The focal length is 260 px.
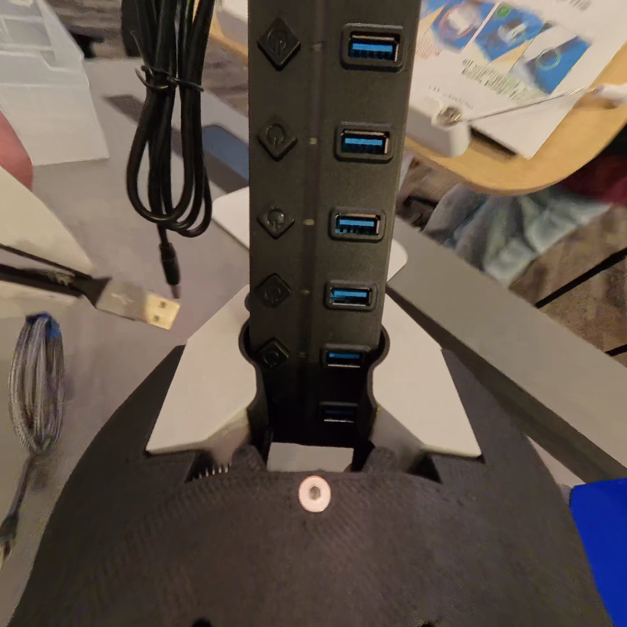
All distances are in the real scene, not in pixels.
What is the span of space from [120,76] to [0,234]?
618 millimetres

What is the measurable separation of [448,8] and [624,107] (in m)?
0.116

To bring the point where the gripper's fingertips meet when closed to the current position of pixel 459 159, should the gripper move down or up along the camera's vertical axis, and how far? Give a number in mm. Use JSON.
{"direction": "up", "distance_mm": 83}

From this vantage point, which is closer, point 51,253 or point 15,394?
point 51,253

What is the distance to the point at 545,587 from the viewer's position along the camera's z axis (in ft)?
0.130

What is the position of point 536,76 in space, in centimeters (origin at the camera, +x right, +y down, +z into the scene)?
(12.6, -13.4, 14.9)

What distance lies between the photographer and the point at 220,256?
0.945ft

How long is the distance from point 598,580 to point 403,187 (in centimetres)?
237.7

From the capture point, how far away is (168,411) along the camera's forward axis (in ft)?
0.226

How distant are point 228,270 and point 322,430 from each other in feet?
0.732

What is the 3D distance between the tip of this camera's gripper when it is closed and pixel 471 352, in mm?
226

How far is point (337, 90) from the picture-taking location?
7.2 centimetres

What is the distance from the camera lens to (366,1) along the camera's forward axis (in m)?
0.066

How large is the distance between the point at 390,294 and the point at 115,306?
0.885 ft

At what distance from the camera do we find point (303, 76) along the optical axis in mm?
71

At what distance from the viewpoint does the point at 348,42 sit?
0.068 meters

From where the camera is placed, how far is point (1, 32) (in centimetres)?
33.5

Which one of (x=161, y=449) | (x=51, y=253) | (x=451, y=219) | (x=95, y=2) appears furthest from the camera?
(x=95, y=2)

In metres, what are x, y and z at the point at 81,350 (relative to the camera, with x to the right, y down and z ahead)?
(-0.181, 0.029, 0.206)

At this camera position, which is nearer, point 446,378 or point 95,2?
point 446,378

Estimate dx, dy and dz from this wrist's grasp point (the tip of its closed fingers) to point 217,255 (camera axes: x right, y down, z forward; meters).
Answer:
(-0.106, -0.049, 0.136)

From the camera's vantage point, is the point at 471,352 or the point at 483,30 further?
the point at 471,352

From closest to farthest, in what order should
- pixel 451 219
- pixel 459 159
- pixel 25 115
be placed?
pixel 459 159
pixel 25 115
pixel 451 219

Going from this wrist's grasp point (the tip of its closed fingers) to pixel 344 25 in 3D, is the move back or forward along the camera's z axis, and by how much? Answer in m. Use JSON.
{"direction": "back", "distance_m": 0.085}

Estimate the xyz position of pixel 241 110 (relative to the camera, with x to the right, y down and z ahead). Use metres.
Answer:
(-0.620, -1.752, 2.275)

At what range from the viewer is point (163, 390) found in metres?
0.074

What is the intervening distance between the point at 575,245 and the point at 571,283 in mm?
1653
